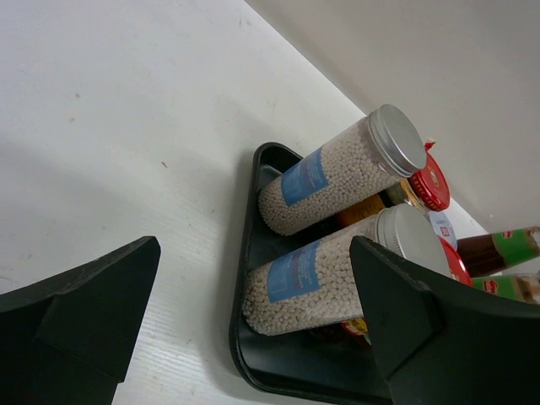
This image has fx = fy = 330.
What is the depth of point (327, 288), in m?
0.208
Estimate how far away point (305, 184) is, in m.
0.285
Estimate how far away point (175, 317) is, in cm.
23.5
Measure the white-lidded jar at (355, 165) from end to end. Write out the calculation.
True size ≈ 15.5 cm
Endpoints: (266, 222), (415, 128)
Apparent size = √((415 − 266)² + (222 − 128)²) = 176 px
